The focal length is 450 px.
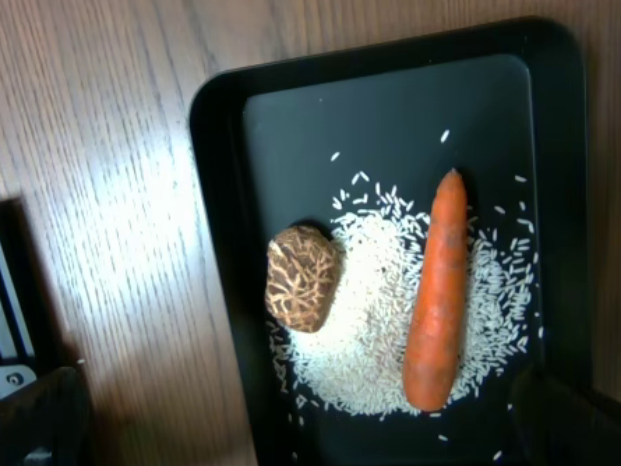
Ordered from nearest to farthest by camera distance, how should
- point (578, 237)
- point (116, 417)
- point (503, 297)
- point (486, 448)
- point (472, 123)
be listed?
point (578, 237) → point (472, 123) → point (503, 297) → point (486, 448) → point (116, 417)

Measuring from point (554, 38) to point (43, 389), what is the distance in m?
0.234

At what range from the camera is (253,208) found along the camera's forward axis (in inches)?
10.75

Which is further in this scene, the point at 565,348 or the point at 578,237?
the point at 565,348

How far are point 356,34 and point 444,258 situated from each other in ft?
0.428

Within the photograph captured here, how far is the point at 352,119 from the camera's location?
253 millimetres

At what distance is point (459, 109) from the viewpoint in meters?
0.245

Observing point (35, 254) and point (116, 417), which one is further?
point (116, 417)

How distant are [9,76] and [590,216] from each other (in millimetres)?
335

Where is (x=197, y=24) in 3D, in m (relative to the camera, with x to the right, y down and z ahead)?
(-0.064, -0.118, 0.252)

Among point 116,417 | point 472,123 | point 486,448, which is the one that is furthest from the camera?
point 116,417

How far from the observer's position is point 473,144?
9.77 inches

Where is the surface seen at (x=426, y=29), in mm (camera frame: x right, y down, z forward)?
(61, -108, 240)

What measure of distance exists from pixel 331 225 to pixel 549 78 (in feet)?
0.445

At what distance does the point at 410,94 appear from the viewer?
24.6 cm

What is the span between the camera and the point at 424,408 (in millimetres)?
263

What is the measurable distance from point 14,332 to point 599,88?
1.254 feet

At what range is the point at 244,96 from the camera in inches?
9.98

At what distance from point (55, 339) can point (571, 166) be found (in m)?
0.339

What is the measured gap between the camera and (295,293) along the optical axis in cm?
25.8

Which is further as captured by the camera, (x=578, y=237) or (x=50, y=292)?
(x=50, y=292)

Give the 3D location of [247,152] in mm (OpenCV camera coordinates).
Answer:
(-37, -47, 265)

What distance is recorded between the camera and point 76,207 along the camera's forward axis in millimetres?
289
